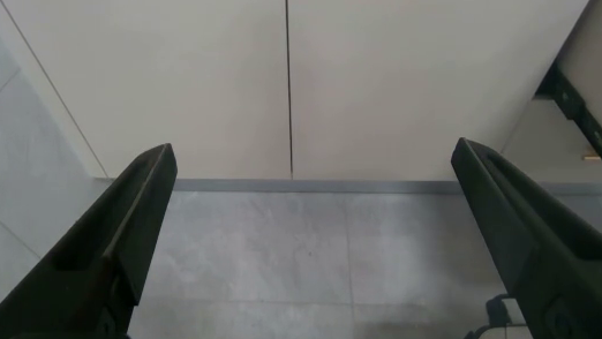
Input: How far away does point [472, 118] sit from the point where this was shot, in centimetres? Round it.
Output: 67 centimetres.
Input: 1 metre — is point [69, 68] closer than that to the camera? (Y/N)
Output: Y.
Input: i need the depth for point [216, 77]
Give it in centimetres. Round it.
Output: It's 59 centimetres away.
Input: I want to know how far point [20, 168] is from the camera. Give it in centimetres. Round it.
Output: Roughly 58 centimetres.
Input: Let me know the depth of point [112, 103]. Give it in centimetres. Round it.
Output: Close to 62 centimetres.
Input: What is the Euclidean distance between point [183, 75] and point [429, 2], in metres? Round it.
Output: Looks like 0.37 metres.
